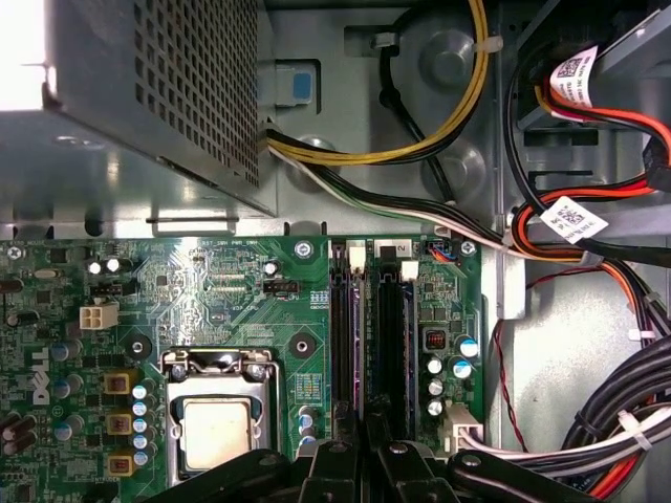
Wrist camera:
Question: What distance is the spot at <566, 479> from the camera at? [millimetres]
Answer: 137 millimetres

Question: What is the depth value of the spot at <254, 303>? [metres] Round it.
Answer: 0.19 metres

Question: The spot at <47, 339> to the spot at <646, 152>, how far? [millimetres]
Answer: 244 millimetres

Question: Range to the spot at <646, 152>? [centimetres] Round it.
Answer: 12 centimetres

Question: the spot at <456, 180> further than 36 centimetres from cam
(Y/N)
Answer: N

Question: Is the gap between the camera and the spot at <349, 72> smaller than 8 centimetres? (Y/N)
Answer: N

